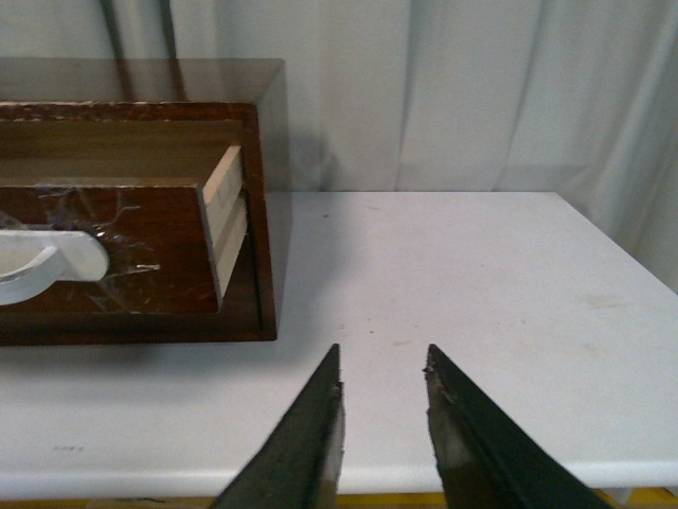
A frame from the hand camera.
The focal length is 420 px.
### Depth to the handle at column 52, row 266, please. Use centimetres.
20.6 cm

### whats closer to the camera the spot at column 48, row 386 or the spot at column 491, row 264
The spot at column 48, row 386

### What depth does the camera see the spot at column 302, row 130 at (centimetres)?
62.5 cm

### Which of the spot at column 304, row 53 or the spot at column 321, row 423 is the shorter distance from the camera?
The spot at column 321, row 423

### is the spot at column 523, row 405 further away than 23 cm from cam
Yes

